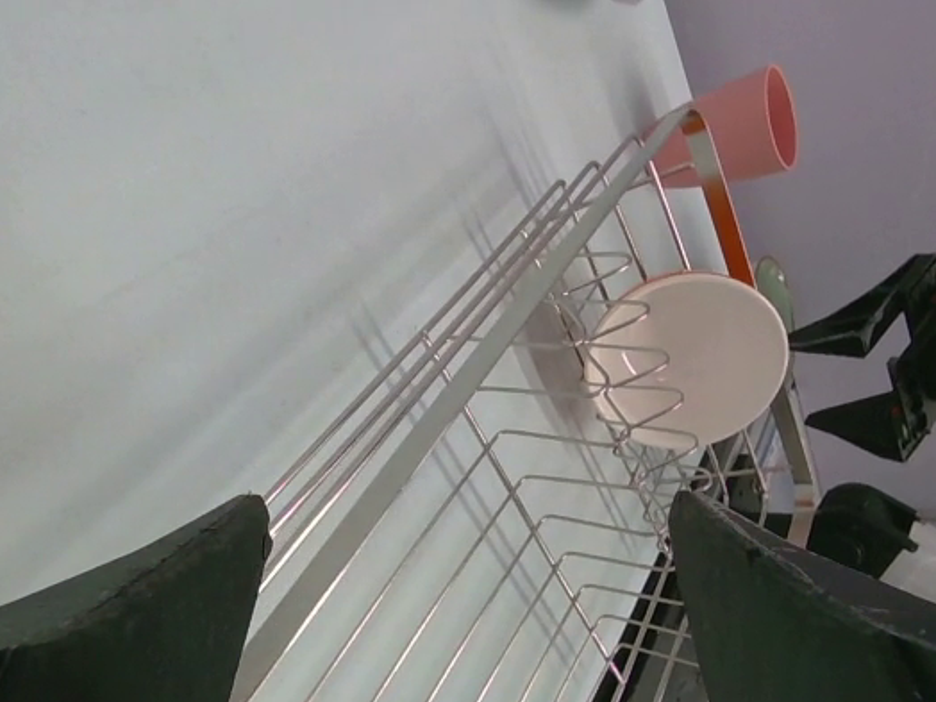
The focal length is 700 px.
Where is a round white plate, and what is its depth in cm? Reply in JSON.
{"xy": [692, 349], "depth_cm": 40.4}
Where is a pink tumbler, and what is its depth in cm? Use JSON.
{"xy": [751, 122], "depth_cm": 51.1}
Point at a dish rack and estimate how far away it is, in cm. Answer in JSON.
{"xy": [470, 599], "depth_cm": 39.0}
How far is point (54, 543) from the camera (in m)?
0.229
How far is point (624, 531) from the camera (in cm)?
53.7
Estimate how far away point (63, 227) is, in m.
0.237
